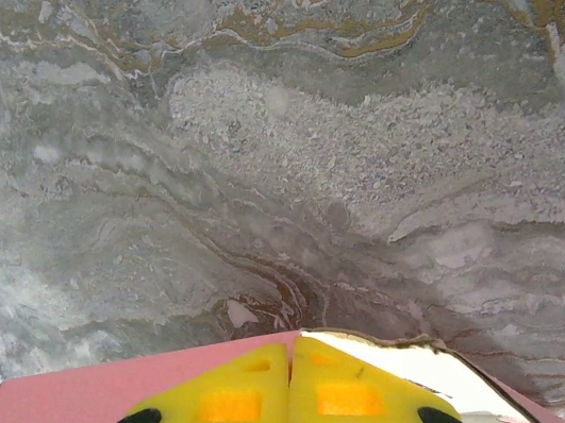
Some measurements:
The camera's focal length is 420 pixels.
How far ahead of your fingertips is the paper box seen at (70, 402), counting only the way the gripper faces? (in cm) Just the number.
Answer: 4.6
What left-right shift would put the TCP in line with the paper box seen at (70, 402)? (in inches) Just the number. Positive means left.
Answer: +3.4
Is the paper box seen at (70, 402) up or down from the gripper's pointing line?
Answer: down
